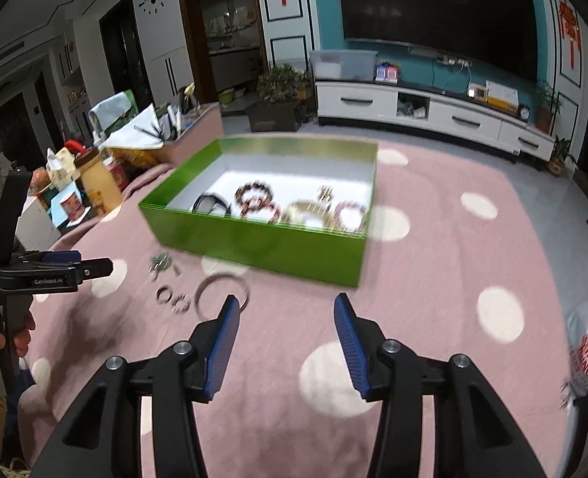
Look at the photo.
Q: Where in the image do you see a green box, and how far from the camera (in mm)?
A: column 260, row 246, 241 mm
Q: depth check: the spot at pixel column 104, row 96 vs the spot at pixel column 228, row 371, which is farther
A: spot at pixel column 104, row 96
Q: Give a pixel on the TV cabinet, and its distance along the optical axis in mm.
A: column 431, row 110, 1380 mm
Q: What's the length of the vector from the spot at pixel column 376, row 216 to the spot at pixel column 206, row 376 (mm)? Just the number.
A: 302
